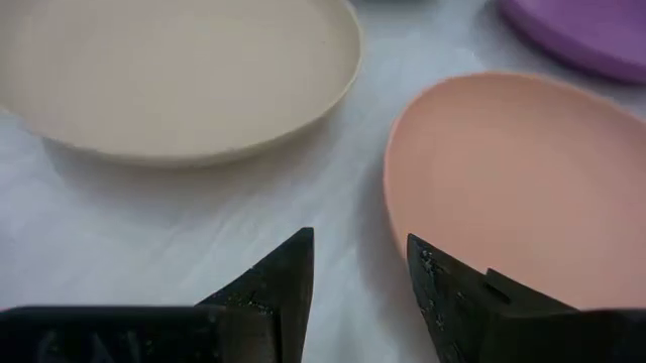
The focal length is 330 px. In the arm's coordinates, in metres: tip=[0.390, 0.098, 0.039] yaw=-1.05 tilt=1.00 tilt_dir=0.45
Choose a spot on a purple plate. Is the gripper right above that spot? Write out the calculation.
Purple plate: pixel (590, 30)
Going straight down, the gripper lands at: (336, 285)
Gap right in the image ≈ 0.242 m
Gap up in the image ≈ 0.245 m
Image right, in the arm's axes = (cos(yaw), sin(yaw)) = (cos(-1.05), sin(-1.05)) = (0.498, -0.867)
Image up, in the arm's axes = (-sin(yaw), cos(yaw)) = (0.867, 0.498)
Move = gap right × image right + gap up × image up = 0.242 × (0.498, -0.867) + 0.245 × (0.867, 0.498) = (0.333, -0.088) m
Target = tip + move = (0.390, 0.098) + (0.333, -0.088) = (0.723, 0.010) m
Length of the move = √(0.333² + (-0.088)²) = 0.344 m
Lined up (within 0.02 m)? 0.344 ≥ 0.02, so no
